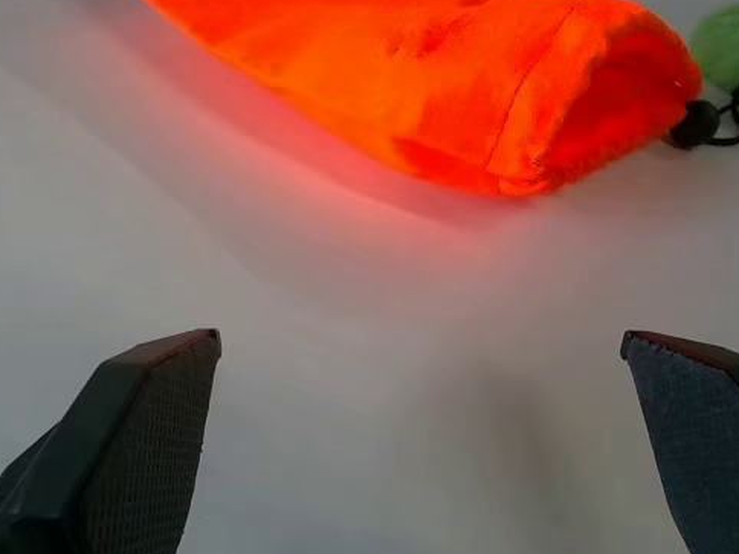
Could you work out the distance between the surface at (652, 133) and the pouch at pixel (414, 48) (m)? -> around 0.099m
Estimate the camera's range to the pouch at pixel (414, 48). In m, please. -> around 0.160m
Q: distance between the surface at (225, 194) and the surface at (249, 257) (m)? -> around 0.029m
